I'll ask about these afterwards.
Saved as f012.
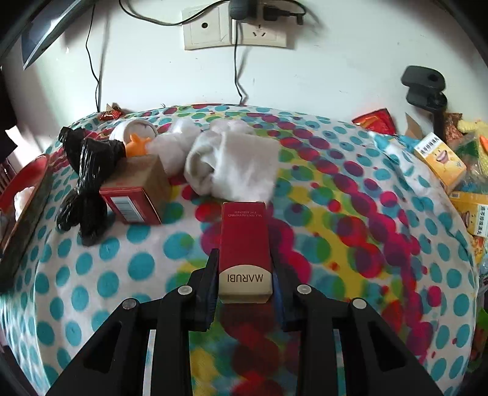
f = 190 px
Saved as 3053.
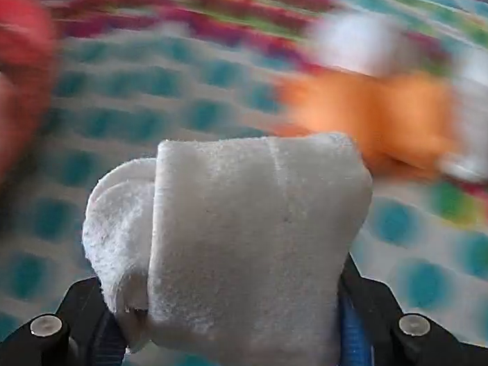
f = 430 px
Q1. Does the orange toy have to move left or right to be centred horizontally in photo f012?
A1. right

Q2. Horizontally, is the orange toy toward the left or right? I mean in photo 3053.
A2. right

